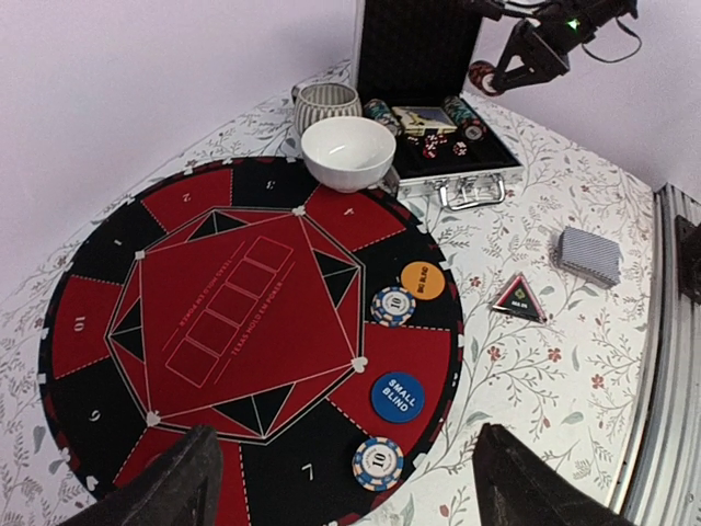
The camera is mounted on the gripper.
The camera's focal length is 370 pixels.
[request] Distance of pixel [447, 173] from the lens in meters? No need to be exact.
[reply] 0.47 m
[request] Range to pixel [223, 109] in meters? No need to be exact.
[reply] 0.56 m
[request] Estimate the distance from the camera to pixel [285, 342]. [meters] No need to be exact.
[reply] 0.35 m
[request] Pixel [223, 109] to pixel [79, 61], how far in meters? No need to be exact.
[reply] 0.27 m
[request] farther from camera: pixel [636, 171] or pixel [647, 81]?
[reply] pixel [636, 171]
[request] What's the distance to pixel [79, 61] from the camera position in meters? No need to be exact.
[reply] 0.32 m
